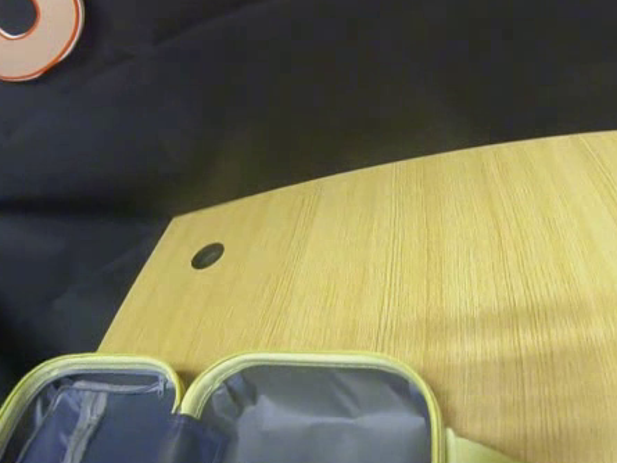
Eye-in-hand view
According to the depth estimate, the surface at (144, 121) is 0.58 meters from the camera.
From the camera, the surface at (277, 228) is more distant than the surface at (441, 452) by 0.40 meters.
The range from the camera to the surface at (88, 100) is 0.55 meters.
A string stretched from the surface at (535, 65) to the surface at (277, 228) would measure 0.42 meters.
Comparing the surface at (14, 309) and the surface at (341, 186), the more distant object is the surface at (14, 309).
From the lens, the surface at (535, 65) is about 0.45 meters away.
